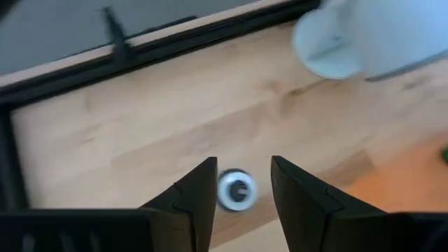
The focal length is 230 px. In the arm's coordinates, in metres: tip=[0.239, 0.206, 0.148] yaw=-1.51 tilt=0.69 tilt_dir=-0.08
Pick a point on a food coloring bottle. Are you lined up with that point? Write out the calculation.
Food coloring bottle: at (235, 190)
Spot straight below the gripper: (230, 181)
Gap right in the picture ~ 0.003 m
Gap up in the picture ~ -0.007 m
Picture right, in the arm's axes = (cos(yaw), sin(yaw)) = (cos(-1.51), sin(-1.51)) = (0.061, -0.998)
Picture up, in the arm's axes = (-sin(yaw), cos(yaw)) = (0.998, 0.061)
Move = gap right * picture right + gap up * picture up = 0.003 * (0.061, -0.998) + (-0.007) * (0.998, 0.061) = (-0.007, -0.003) m
New position = tip + move = (0.239, 0.206) + (-0.007, -0.003) = (0.232, 0.203) m
Length of the move = sqrt((-0.007)**2 + (-0.003)**2) = 0.008 m
Lined up (within 0.02 m)? 0.008 < 0.02, so yes
